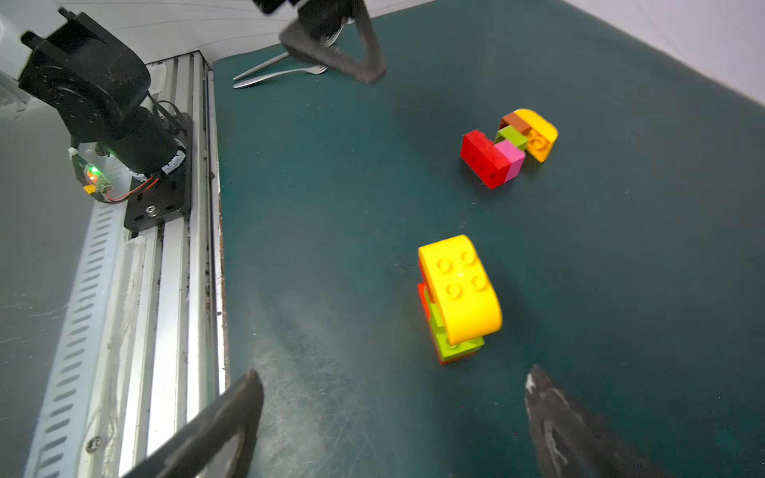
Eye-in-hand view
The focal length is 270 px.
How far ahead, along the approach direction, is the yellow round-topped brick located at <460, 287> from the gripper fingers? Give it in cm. 7.9
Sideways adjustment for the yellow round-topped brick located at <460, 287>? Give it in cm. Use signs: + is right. 4.7
